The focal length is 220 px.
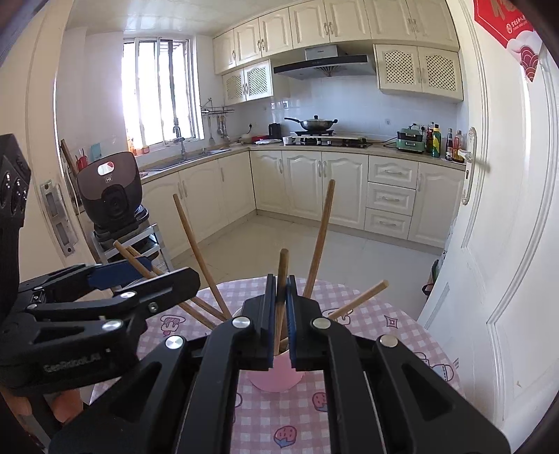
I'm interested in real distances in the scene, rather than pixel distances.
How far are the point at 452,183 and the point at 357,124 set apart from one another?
3.599 feet

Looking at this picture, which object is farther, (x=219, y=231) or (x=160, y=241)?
(x=219, y=231)

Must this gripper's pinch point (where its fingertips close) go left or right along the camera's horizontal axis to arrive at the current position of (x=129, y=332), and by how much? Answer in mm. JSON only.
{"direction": "left", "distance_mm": 54}

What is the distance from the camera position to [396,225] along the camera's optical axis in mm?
1580

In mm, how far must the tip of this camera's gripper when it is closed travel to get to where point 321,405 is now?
200

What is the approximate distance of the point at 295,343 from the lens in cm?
7.1

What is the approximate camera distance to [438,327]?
0.534 meters

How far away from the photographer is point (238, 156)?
1.994m

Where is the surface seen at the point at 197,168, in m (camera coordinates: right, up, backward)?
(-0.665, 0.479, -1.641)

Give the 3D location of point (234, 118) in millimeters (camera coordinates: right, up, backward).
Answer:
(-570, 1390, -2463)

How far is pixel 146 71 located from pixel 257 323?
2.534m

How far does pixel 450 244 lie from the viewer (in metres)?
0.606

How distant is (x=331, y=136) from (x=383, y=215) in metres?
0.873

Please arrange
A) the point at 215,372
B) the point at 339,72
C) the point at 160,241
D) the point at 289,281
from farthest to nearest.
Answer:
the point at 339,72
the point at 160,241
the point at 289,281
the point at 215,372

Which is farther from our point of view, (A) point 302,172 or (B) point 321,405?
(A) point 302,172

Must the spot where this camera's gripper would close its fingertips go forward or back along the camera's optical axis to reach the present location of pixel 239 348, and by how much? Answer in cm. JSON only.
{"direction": "back", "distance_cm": 6.1}

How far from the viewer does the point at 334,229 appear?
1945 millimetres

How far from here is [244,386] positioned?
0.746 feet

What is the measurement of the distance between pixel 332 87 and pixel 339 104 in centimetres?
20.0

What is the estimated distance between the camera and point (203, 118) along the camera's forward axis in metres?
2.135

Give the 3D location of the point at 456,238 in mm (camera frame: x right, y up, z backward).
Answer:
(607, -39, -555)

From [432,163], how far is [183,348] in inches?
66.38

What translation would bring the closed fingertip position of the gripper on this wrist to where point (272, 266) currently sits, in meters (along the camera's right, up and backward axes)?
(-0.048, -0.254, -1.450)

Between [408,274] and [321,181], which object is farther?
[321,181]

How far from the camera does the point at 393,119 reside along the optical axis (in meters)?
1.642

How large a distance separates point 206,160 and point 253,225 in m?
0.816

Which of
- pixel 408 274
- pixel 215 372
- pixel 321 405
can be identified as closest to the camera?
pixel 215 372
